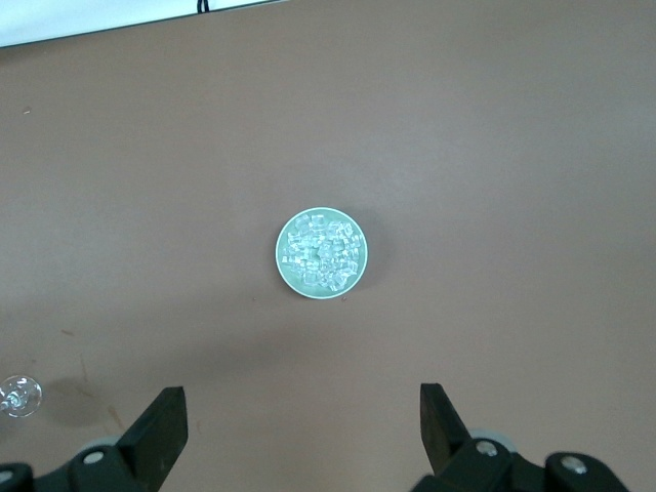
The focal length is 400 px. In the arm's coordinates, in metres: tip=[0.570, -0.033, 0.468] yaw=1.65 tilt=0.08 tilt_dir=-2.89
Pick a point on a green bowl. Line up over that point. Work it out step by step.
Green bowl: at (315, 292)
Going straight down, the gripper lands at: (324, 274)
Gap right in the picture ≈ -0.015 m
Gap up in the picture ≈ -0.026 m
Picture right, in the arm's axes = (cos(yaw), sin(yaw)) = (cos(1.65), sin(1.65)) = (-0.079, 0.997)
Picture up, in the arm's axes = (-sin(yaw), cos(yaw)) = (-0.997, -0.079)
Move = gap right · picture right + gap up · picture up = -0.015 · (-0.079, 0.997) + (-0.026) · (-0.997, -0.079) = (0.027, -0.013) m
Target = tip + move = (0.570, -0.033) + (0.027, -0.013) = (0.597, -0.046) m
Length of the move = √(0.027² + (-0.013)²) = 0.030 m
Lined up already (within 0.02 m)? 0.030 ≥ 0.02, so no
